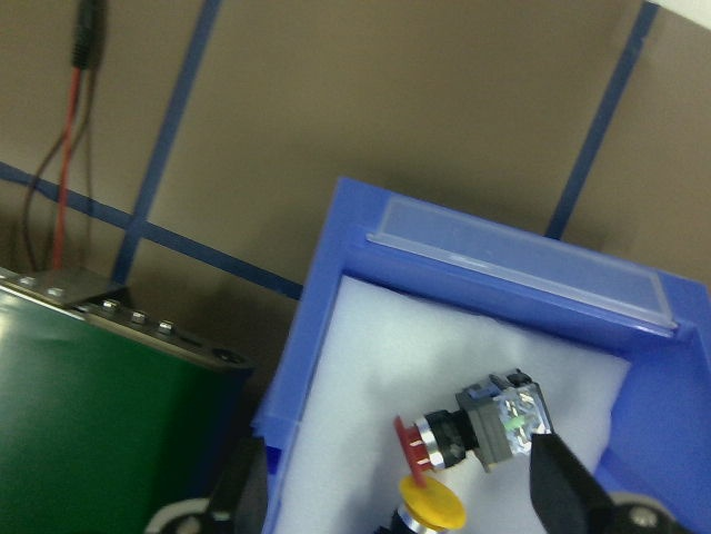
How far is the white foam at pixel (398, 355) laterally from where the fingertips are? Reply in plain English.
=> In the left-right direction, the white foam at pixel (398, 355) is displaced from the claw by 1.1cm to the right.
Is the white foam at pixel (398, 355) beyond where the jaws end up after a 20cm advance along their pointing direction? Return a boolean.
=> False
